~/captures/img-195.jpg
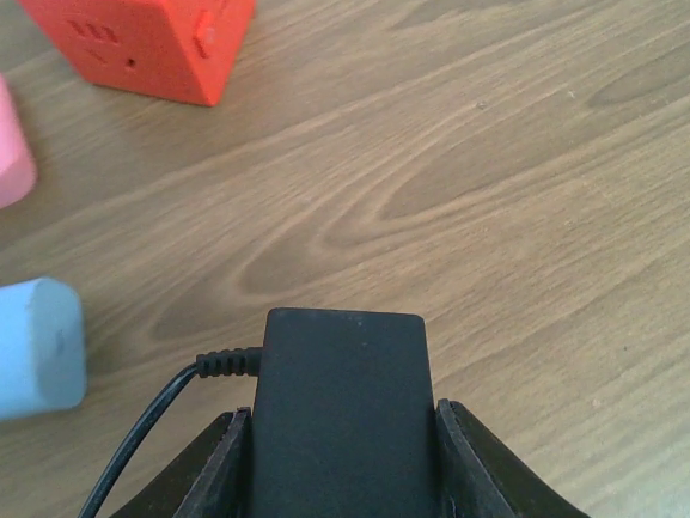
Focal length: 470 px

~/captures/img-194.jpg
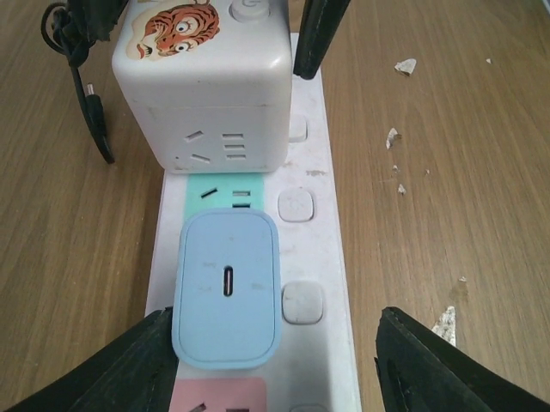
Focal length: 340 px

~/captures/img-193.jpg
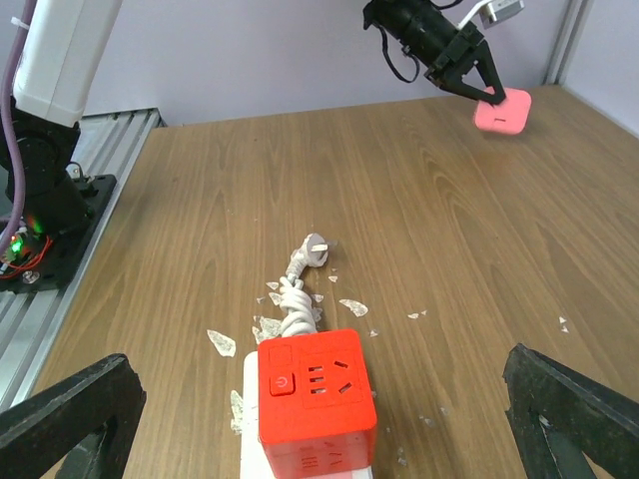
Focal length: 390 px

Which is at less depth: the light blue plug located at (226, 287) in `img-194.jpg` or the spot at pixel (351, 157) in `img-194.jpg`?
the light blue plug located at (226, 287) in `img-194.jpg`
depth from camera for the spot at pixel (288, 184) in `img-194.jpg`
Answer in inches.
6 inches
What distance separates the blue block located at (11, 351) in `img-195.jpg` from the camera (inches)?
5 inches
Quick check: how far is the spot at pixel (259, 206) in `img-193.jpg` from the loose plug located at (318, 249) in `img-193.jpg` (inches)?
5 inches
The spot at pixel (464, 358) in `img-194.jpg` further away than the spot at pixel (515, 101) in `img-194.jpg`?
nope
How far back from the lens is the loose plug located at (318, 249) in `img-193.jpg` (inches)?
15 inches
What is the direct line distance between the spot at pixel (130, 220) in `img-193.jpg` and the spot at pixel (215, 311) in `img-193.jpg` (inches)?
8 inches
